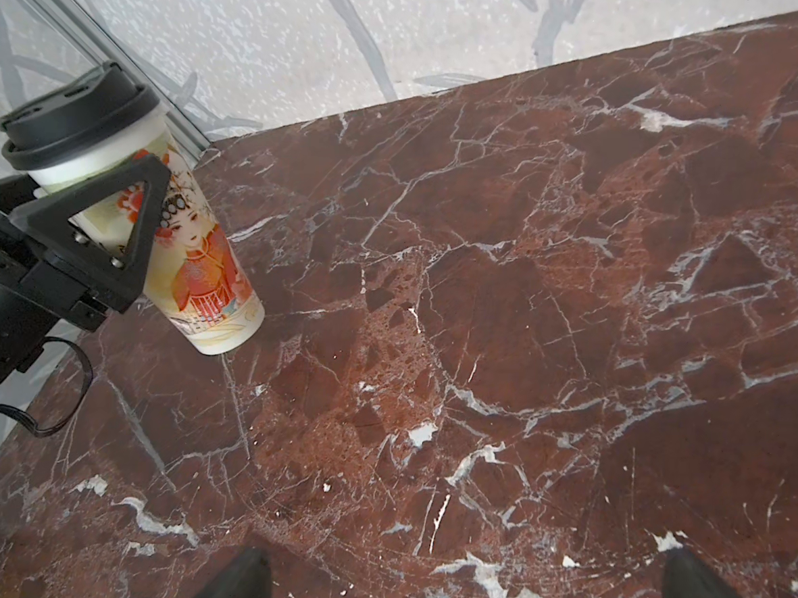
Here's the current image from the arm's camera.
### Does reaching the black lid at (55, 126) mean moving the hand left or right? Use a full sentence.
Relative to my fingers, the black lid at (55, 126) is on my left.

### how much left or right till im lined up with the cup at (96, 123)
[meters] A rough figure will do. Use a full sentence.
The horizontal offset in the image from the tool tip to the cup at (96, 123) is 0.21 m to the left.

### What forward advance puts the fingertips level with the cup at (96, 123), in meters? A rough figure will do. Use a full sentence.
The forward distance from the fingertips along the gripper's axis to the cup at (96, 123) is 0.21 m.

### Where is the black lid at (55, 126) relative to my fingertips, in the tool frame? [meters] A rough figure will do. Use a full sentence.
In the end effector's own frame, reaching the black lid at (55, 126) takes a move of 0.23 m to the left, 0.06 m up and 0.20 m forward.

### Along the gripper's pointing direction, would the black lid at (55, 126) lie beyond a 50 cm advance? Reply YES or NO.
NO

